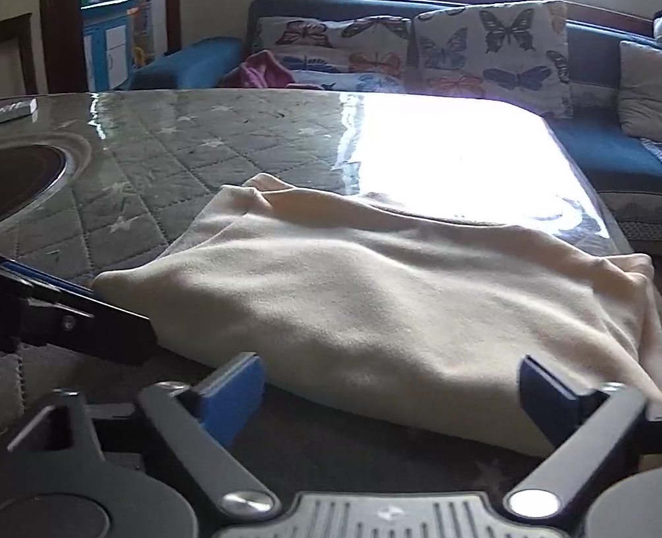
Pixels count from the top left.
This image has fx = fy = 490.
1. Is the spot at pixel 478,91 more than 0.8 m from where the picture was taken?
Yes
